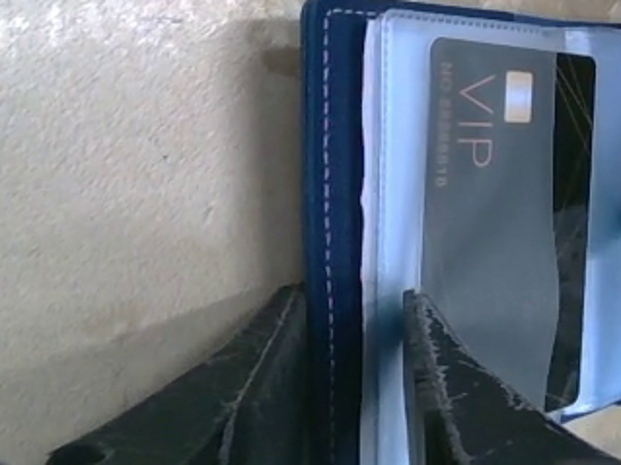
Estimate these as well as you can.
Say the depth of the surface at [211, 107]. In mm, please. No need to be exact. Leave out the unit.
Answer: 142
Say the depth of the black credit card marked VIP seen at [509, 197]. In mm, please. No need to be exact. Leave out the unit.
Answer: 163
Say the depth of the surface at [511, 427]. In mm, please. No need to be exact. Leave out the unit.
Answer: 83
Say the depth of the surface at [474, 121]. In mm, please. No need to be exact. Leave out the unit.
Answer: 154
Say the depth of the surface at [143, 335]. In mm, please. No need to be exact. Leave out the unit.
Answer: 140
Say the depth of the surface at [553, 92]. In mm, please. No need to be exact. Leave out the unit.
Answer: 167
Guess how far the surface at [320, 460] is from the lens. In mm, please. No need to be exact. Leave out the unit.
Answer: 150
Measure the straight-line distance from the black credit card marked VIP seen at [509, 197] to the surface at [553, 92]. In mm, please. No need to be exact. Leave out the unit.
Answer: 27
